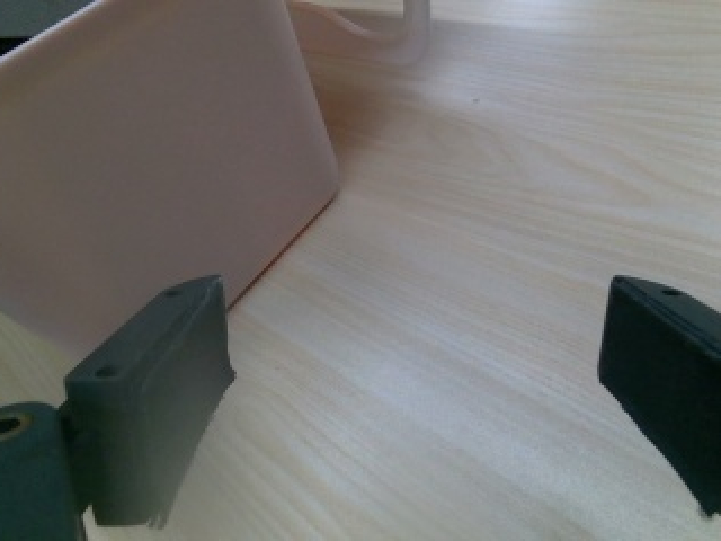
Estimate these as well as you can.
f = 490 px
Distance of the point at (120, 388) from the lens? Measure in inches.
~2.5 in
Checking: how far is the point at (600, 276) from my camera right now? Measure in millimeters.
~186 mm
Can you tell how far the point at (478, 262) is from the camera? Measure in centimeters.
~20.5 cm
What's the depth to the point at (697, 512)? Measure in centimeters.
~13.5 cm
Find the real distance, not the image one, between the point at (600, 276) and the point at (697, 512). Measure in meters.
~0.084 m
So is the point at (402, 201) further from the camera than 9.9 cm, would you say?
Yes
